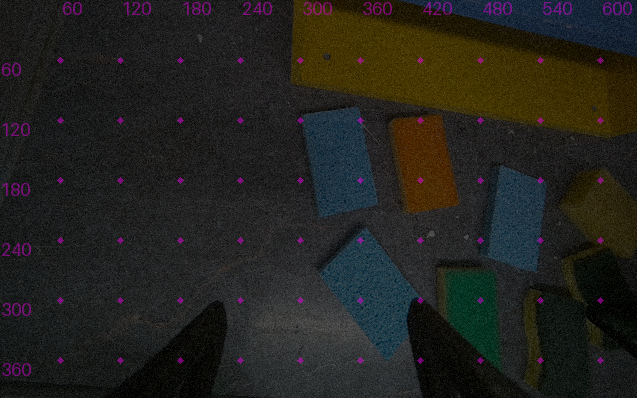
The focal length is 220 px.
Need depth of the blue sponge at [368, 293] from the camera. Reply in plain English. The camera sees the blue sponge at [368, 293] at a depth of 0.256 m.
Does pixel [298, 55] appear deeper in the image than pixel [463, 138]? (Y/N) N
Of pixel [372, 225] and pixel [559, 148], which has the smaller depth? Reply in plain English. Between pixel [372, 225] and pixel [559, 148], the one more in the foreground is pixel [372, 225].
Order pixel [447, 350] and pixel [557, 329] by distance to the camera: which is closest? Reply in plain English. When pixel [447, 350] and pixel [557, 329] are compared by distance to the camera, the closer is pixel [447, 350].
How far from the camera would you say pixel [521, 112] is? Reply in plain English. The estimated depth of pixel [521, 112] from the camera is 0.326 m.
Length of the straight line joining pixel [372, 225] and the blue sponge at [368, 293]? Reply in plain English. The distance separating pixel [372, 225] and the blue sponge at [368, 293] is roughly 0.075 m.
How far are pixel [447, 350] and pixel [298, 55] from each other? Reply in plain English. Pixel [447, 350] and pixel [298, 55] are 0.257 m apart.
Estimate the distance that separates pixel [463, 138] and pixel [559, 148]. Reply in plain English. The Euclidean distance from pixel [463, 138] to pixel [559, 148] measures 0.167 m.
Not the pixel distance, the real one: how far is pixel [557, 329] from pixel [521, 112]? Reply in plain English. The actual distance between pixel [557, 329] and pixel [521, 112] is close to 0.274 m.
